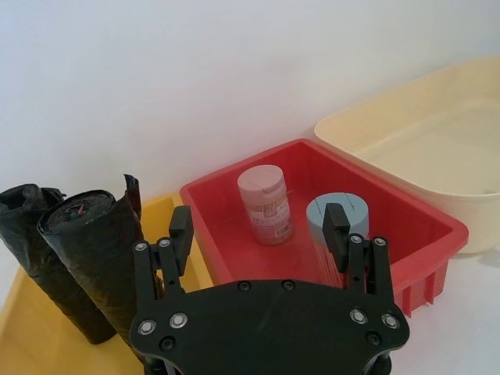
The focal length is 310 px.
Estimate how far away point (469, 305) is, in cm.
26.0
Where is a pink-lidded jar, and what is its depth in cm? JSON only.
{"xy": [264, 199], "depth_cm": 33.2}
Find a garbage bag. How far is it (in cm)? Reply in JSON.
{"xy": [31, 242], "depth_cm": 23.4}
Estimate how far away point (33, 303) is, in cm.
30.9
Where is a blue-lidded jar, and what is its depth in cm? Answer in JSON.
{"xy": [312, 226], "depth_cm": 26.3}
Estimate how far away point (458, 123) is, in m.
0.53
